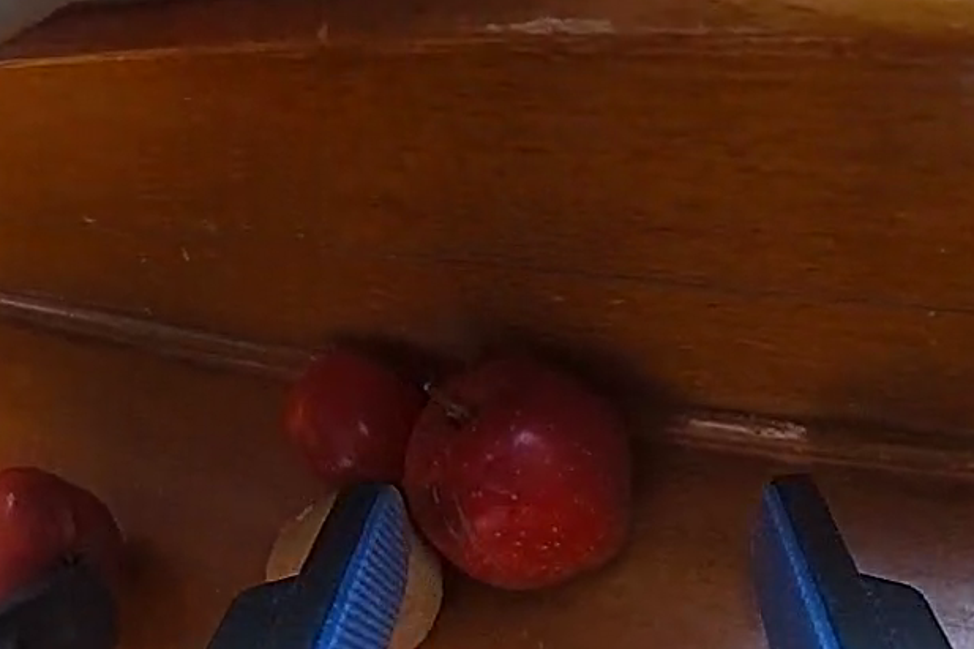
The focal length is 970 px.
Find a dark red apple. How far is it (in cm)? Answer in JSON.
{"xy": [516, 461], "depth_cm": 12.5}
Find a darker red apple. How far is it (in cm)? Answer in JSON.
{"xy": [26, 518], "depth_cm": 14.0}
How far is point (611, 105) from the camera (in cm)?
8.9
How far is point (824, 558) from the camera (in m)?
0.104
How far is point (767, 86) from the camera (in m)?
0.081
